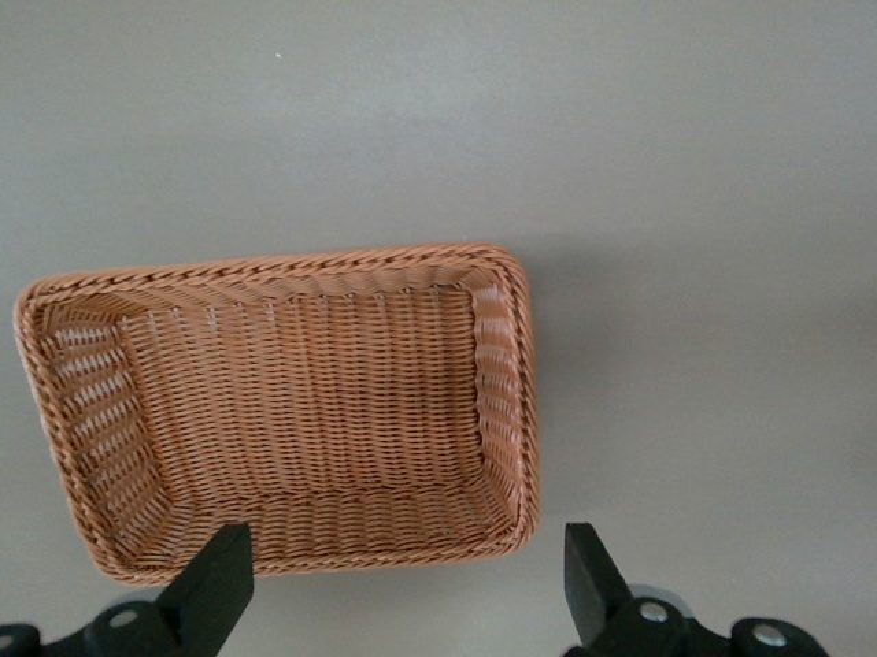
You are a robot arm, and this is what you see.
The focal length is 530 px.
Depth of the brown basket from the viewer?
Around 16.8 inches
